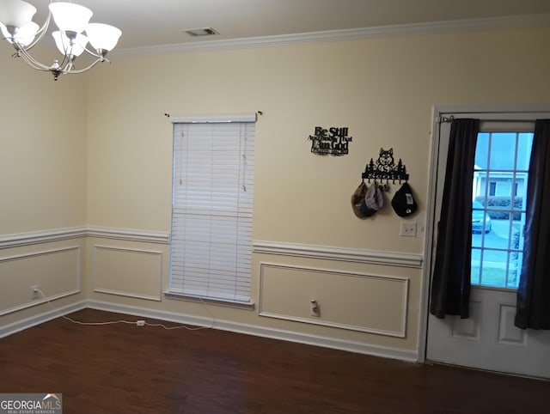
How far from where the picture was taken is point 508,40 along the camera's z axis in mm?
2984

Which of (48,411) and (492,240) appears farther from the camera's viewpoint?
(492,240)

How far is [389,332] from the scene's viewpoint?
336 centimetres

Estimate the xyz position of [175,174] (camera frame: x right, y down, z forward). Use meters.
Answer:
(-0.97, -0.32, 3.94)

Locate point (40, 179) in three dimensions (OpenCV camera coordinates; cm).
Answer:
(-219, -26, 377)

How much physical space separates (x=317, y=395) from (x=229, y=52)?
2932mm

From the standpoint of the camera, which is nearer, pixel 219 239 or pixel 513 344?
pixel 513 344

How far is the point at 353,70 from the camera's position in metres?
3.34

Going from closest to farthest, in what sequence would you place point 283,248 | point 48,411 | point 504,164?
point 48,411, point 504,164, point 283,248

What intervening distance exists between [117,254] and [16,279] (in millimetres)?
903

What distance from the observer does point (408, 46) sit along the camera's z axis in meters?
3.20

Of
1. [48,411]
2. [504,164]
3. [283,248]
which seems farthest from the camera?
[283,248]

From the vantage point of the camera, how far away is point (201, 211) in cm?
388

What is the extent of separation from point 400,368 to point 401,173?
60.9 inches

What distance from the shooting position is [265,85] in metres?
3.59

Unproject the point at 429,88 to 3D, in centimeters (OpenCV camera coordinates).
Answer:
(121, -93, 317)

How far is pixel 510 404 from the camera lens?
2.71 metres

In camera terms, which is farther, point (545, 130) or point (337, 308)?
point (337, 308)

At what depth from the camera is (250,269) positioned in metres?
3.74

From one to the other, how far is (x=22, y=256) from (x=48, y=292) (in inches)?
18.8

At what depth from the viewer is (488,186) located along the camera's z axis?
309cm

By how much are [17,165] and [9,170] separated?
91 mm

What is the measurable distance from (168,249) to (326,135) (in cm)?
191
